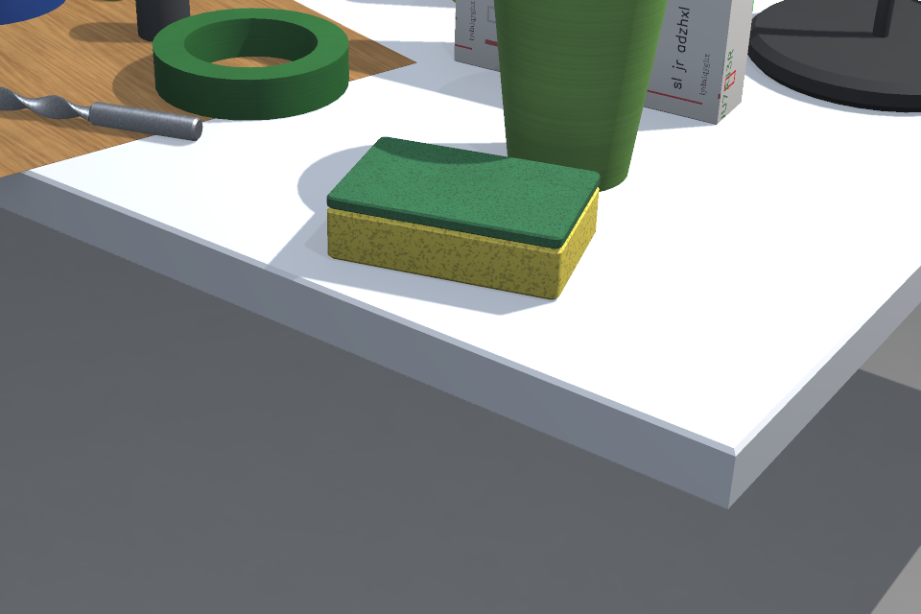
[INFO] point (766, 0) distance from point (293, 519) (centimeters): 93.5
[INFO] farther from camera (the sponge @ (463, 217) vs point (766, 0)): point (766, 0)
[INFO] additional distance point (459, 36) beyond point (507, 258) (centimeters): 23.8
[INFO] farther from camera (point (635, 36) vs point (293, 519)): point (293, 519)
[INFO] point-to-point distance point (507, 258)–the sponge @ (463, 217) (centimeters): 2.7
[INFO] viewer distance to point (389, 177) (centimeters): 75.6
